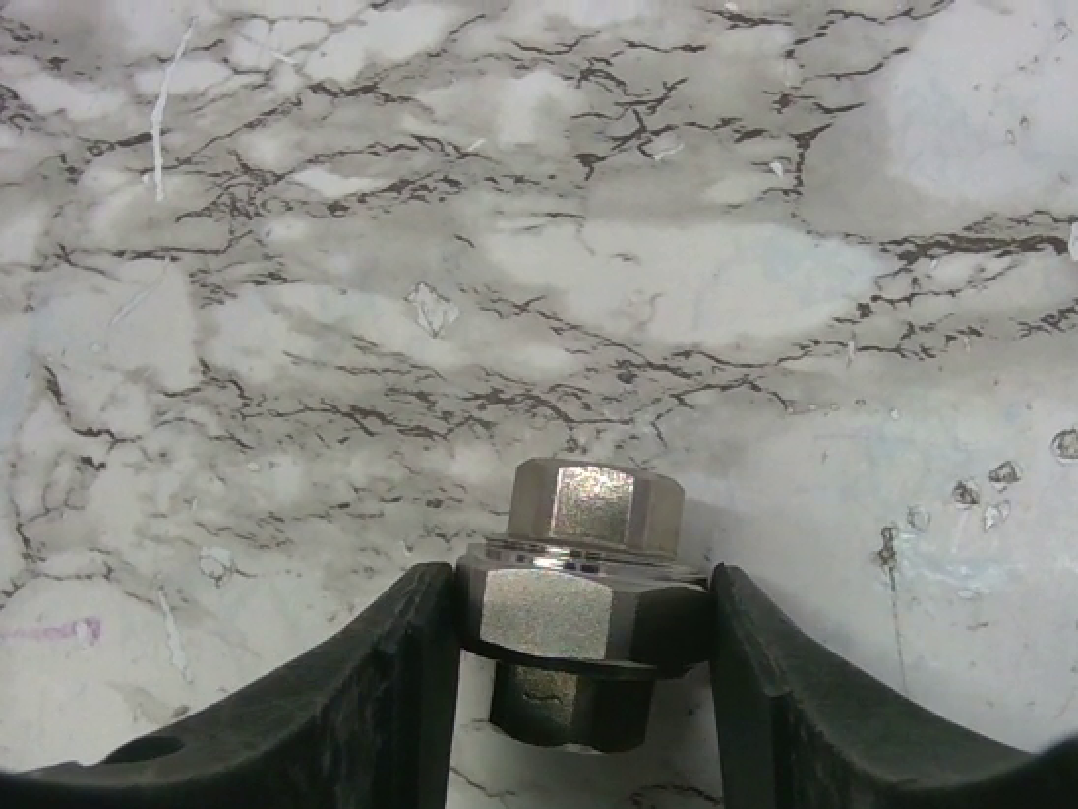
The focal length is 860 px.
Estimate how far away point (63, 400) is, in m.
0.187
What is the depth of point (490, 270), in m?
0.170
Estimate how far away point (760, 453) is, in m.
0.155
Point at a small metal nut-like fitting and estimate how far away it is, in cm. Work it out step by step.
Pixel: (589, 611)
Endpoints: (585, 461), (585, 746)
Apparent size = 746 − 461 = 285 px
Physical size ≈ 4.4 cm
Depth = focal length × physical size / apparent size = 860 × 4.4 / 285 = 13.3 cm
